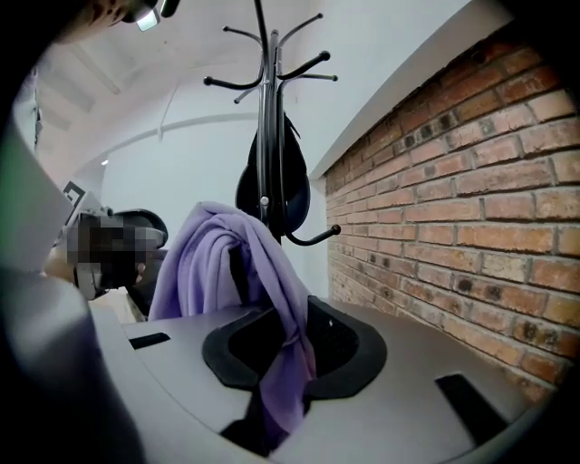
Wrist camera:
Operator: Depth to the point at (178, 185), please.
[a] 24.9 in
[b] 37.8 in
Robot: b
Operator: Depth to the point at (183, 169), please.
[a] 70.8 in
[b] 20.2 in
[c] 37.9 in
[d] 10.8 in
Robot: c
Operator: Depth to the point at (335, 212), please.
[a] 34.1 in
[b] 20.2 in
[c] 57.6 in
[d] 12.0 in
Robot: a
